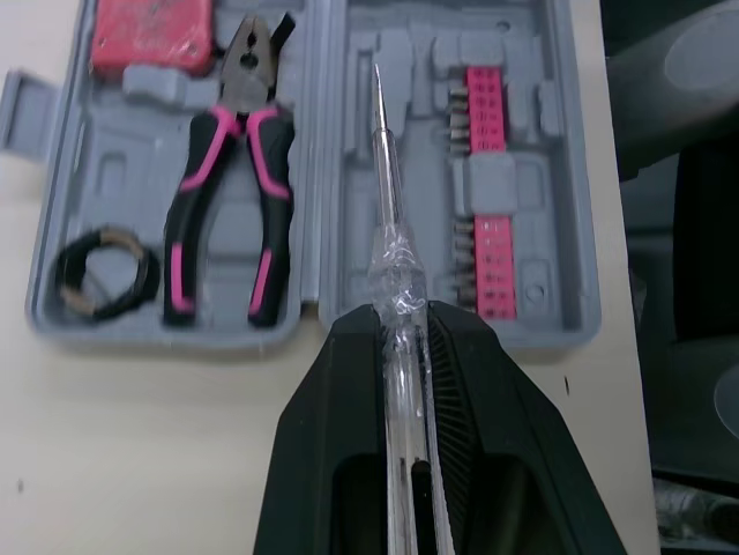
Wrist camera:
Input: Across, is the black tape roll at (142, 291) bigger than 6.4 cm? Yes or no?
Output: No.
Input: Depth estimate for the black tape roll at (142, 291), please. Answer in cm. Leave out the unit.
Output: 19.3
